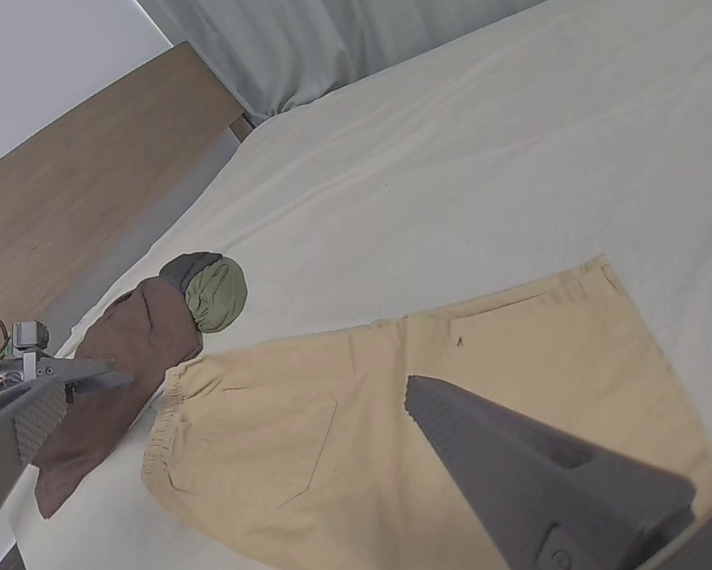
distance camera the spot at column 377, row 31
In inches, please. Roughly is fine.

41 in.

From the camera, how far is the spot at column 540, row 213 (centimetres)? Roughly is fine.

41 cm.

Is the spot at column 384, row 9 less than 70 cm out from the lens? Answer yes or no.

No.

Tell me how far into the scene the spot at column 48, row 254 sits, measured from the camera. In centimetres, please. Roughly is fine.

76 cm.

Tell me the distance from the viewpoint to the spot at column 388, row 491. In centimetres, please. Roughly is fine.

28 cm.

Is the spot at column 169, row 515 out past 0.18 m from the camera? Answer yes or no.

Yes.

